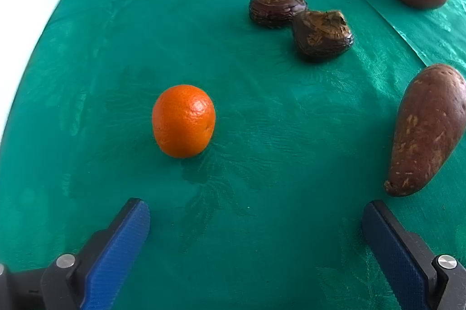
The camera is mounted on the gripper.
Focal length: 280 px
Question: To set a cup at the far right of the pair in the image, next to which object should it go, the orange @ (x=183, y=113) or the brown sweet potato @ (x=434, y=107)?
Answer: the brown sweet potato

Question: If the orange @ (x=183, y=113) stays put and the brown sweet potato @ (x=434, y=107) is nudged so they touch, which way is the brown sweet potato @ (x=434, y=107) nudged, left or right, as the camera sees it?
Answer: left

